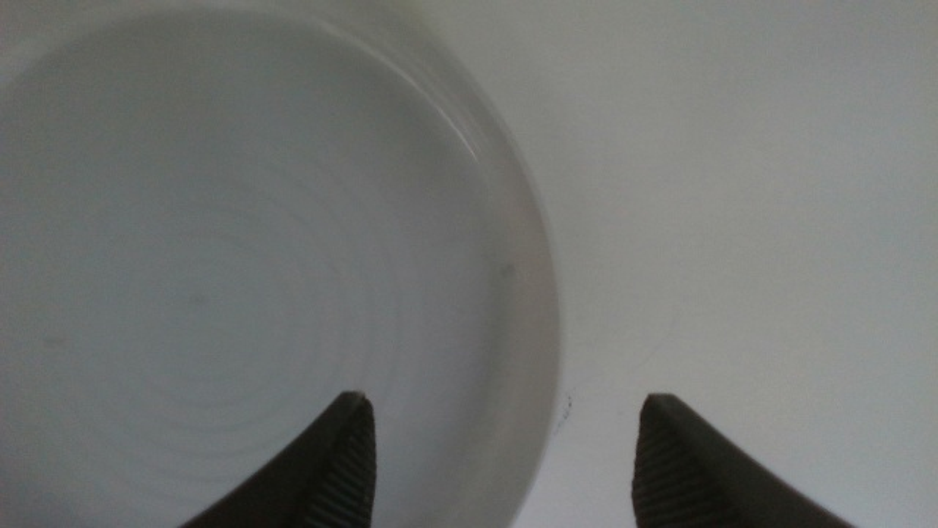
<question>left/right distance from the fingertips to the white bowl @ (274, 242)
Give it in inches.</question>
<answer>The sideways correction needed to align the end effector with the white bowl @ (274, 242) is 2.3 in to the left.</answer>
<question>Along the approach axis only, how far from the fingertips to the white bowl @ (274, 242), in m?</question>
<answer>Only counting the approach direction, the white bowl @ (274, 242) is forward of the fingertip plane by 0.066 m.</answer>
